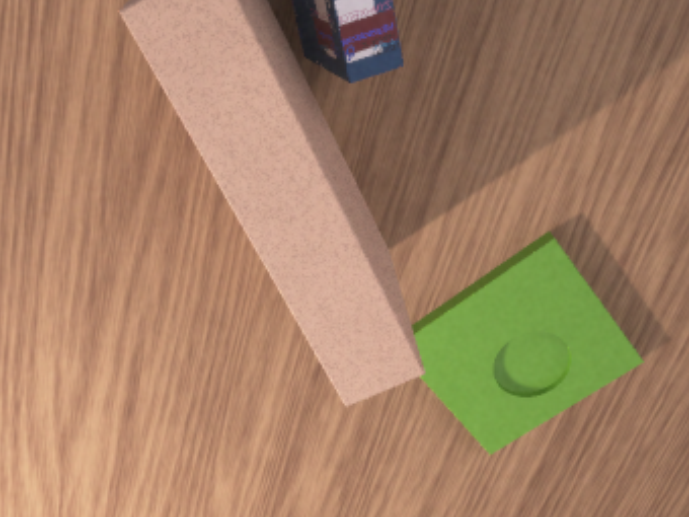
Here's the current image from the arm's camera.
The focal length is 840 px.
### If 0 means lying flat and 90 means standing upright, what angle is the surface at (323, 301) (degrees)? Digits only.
0

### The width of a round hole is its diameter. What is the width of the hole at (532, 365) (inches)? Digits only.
2.0

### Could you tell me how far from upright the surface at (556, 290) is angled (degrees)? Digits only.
90

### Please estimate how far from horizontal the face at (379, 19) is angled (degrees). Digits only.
14

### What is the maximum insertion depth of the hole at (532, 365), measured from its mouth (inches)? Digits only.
0.2

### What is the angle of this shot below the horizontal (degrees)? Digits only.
65

